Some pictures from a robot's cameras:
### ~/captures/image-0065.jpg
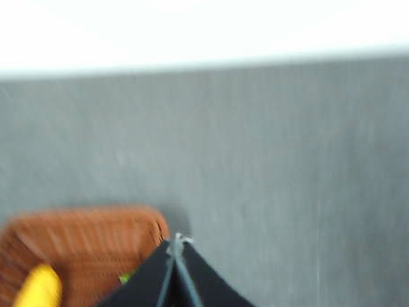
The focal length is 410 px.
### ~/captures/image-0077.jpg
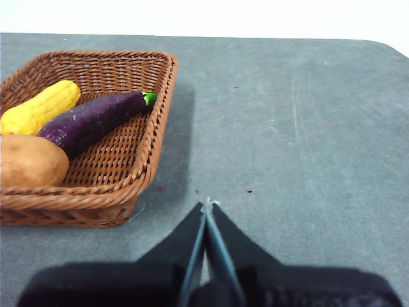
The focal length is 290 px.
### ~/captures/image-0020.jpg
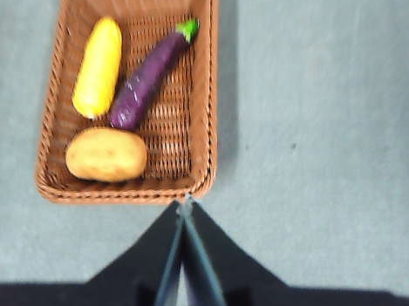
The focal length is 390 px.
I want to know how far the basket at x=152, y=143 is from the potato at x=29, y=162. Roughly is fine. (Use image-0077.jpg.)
Approximately 90 mm.
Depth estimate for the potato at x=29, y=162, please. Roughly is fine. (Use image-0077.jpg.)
Around 211 mm.
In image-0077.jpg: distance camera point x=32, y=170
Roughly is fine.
I'd estimate 210 mm.
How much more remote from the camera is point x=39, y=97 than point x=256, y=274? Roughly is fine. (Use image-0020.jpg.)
414 mm, approximately.
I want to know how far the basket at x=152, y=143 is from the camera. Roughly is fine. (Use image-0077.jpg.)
The camera is 241 mm from the basket at x=152, y=143.
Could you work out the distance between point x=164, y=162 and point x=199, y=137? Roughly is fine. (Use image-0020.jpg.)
Just about 58 mm.
